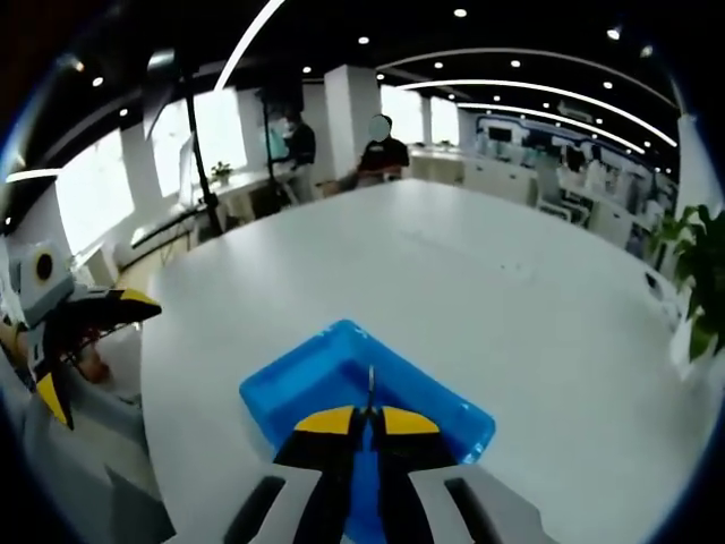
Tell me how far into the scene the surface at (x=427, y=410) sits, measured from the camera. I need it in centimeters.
About 18.1 cm
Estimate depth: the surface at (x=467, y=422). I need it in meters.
About 0.149 m
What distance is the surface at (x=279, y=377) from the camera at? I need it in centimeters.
About 19.4 cm
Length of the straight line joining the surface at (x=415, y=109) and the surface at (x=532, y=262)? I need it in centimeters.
About 577.2 cm
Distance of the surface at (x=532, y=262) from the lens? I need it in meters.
About 0.400 m
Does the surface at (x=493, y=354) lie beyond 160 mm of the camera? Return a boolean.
True
